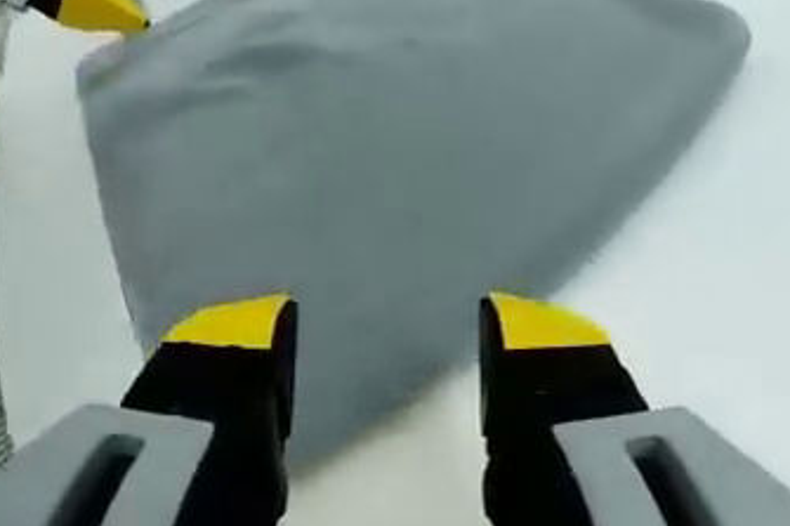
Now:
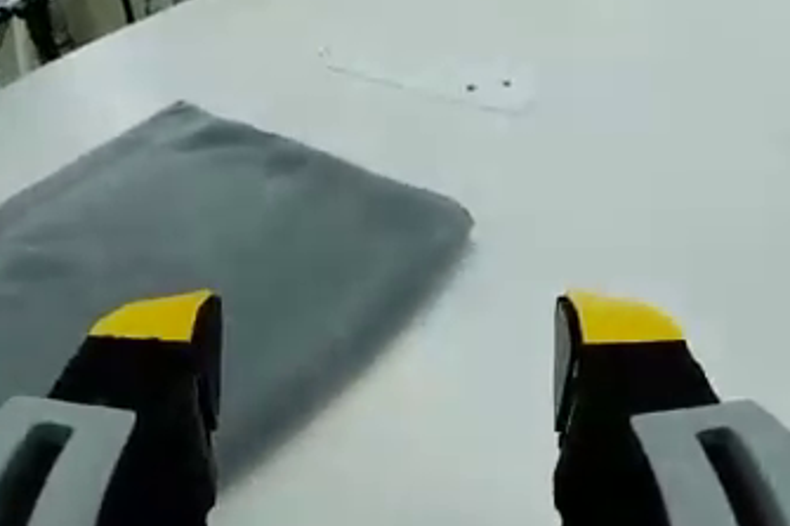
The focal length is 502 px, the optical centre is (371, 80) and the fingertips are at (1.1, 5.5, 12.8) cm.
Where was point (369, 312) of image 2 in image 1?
[676, 110]
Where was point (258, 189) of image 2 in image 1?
out of view
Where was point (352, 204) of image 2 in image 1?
[633, 8]
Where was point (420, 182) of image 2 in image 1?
out of view
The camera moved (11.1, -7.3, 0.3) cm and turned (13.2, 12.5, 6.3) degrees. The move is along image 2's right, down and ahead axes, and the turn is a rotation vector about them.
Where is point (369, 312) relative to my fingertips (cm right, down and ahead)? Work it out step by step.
In image 1: (676, 110)
Lens distortion: too large to triangulate
Depth by eye ≈ 25.0 cm
Right of the camera ≈ -0.1 cm
Down from the camera ≈ 12.5 cm
Offset = (right, down, depth) - fingertips = (-0.1, 12.5, 25.0) - (1.1, 5.5, 12.8) = (-1.2, 7.0, 12.2) cm
Would the fingertips close on that exact spot? no
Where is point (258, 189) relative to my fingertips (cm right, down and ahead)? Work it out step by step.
In image 1: out of view, so can't triangulate
Depth by eye ≈ 36.2 cm
Right of the camera ≈ -8.5 cm
Down from the camera ≈ 8.2 cm
Offset = (right, down, depth) - fingertips = (-8.5, 8.2, 36.2) - (1.1, 5.5, 12.8) = (-9.6, 2.7, 23.4) cm
Would the fingertips close on that exact spot? no
